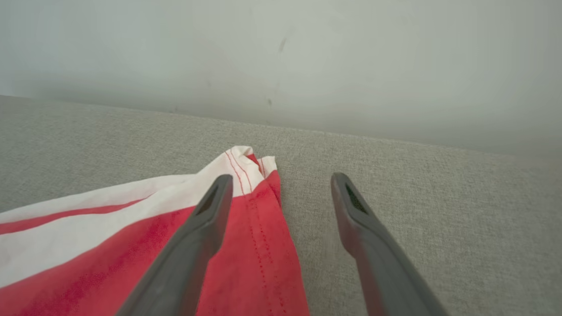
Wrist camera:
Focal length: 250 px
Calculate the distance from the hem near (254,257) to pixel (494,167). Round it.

Roughly 16 cm

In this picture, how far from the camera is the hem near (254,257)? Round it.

Roughly 14 cm

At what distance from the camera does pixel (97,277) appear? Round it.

Roughly 13 cm

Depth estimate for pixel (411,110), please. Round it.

Roughly 31 cm

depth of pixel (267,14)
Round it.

Roughly 28 cm

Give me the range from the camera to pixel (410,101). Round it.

Roughly 30 cm

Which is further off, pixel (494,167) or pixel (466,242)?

Pixel (494,167)

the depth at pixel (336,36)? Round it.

Roughly 27 cm

